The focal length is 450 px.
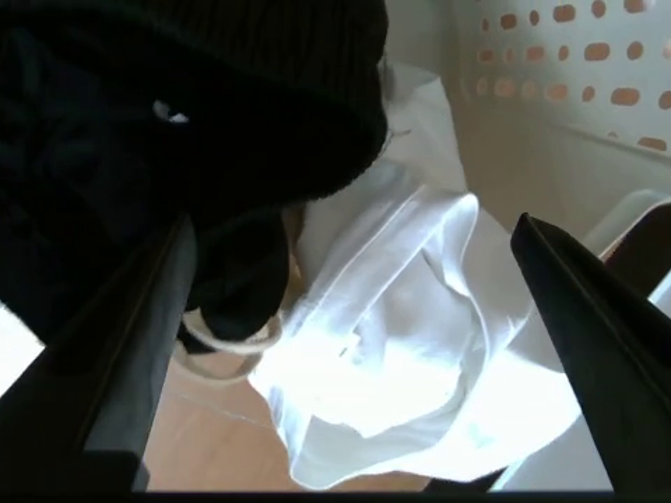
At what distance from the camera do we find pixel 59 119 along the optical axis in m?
0.19

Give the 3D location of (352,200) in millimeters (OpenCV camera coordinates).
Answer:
(10, -29, 258)

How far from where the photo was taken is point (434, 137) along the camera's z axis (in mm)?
340

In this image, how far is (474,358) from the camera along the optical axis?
26.5 centimetres

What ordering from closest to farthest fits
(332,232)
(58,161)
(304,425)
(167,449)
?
(58,161) < (332,232) < (304,425) < (167,449)

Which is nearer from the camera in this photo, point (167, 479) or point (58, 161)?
point (58, 161)

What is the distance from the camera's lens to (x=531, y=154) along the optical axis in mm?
429

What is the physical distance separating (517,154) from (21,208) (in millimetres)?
405

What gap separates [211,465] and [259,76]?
68.7cm

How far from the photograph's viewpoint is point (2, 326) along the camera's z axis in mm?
527

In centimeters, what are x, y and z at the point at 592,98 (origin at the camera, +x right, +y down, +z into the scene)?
(22.5, -13.4, 40.0)

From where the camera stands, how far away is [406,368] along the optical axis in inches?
10.37

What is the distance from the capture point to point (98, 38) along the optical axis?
15.5 cm

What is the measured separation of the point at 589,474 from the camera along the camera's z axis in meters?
0.68

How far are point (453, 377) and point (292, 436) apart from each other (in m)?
0.12

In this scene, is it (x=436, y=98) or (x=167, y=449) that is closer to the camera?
(x=436, y=98)

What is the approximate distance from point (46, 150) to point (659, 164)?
1.316 ft

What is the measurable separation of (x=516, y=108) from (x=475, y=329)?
0.29 m

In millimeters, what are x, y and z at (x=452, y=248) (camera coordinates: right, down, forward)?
(69, -2, 269)

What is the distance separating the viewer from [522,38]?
1.500ft

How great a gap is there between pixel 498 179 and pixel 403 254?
0.24 meters

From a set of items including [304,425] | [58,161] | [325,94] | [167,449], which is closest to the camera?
[325,94]

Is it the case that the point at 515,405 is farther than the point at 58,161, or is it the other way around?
the point at 515,405
